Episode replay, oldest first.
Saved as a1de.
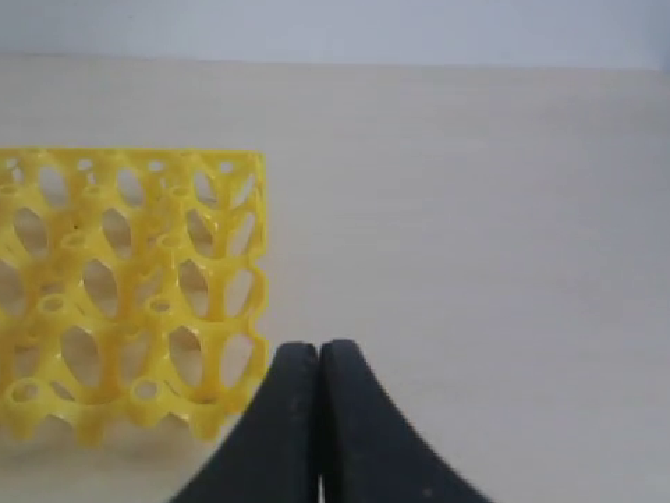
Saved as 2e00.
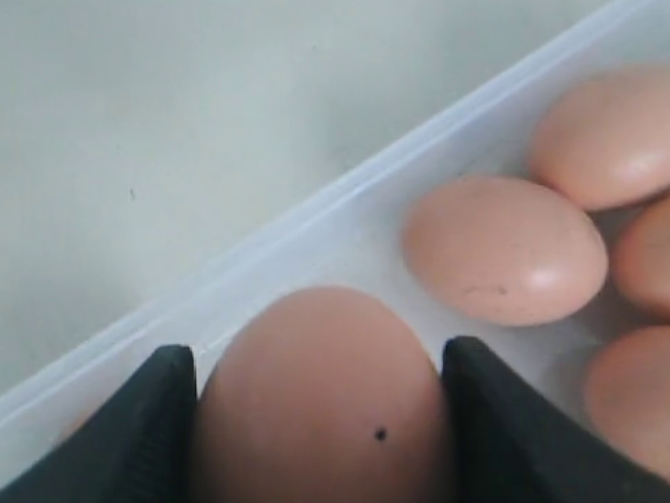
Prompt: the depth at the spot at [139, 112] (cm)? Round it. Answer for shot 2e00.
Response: It's about 24 centimetres away.

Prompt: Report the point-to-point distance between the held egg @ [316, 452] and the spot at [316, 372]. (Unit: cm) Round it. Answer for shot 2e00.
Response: I get 1 centimetre.

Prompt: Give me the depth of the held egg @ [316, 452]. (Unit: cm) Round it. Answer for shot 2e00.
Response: 9 centimetres or so.

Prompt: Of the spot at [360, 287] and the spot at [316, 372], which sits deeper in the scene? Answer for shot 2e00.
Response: The spot at [360, 287] lies farther out.

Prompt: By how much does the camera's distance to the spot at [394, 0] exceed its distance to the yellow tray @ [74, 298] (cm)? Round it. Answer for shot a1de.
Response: The spot at [394, 0] sits 32 centimetres further back.

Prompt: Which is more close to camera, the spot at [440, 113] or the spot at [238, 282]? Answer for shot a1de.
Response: That's the spot at [238, 282].

